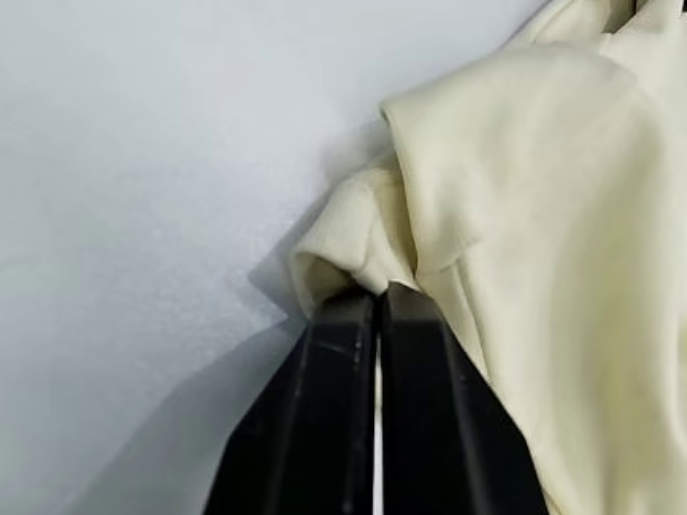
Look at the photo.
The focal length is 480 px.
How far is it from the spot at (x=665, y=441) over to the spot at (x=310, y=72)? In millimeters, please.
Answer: 114
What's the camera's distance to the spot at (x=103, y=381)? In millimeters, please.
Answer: 78
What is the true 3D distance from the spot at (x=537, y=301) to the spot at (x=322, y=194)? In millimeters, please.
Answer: 56
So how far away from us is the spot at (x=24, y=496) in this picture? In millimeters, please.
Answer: 71
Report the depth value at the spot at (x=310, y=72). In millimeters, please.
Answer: 110
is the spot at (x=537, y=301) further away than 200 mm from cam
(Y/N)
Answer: N.
